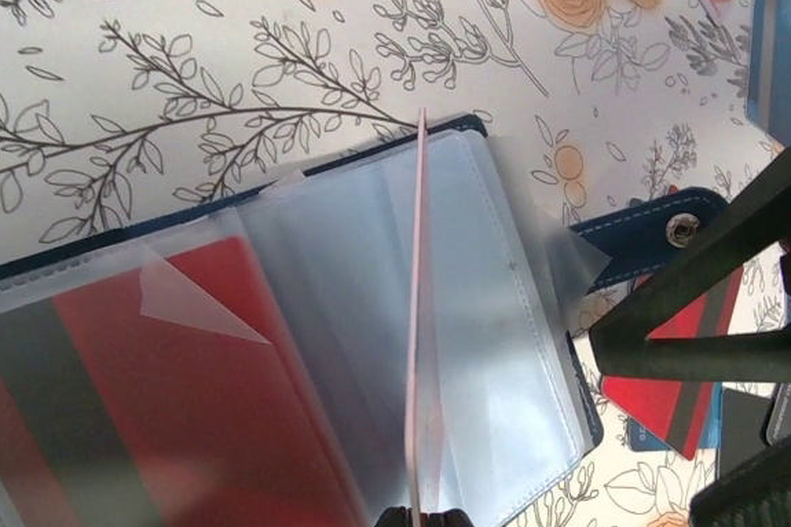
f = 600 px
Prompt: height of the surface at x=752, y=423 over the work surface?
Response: Its height is 0.0cm.

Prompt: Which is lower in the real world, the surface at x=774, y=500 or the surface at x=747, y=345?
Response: It's the surface at x=747, y=345.

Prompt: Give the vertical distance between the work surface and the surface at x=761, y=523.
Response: Its height is 8.0cm.

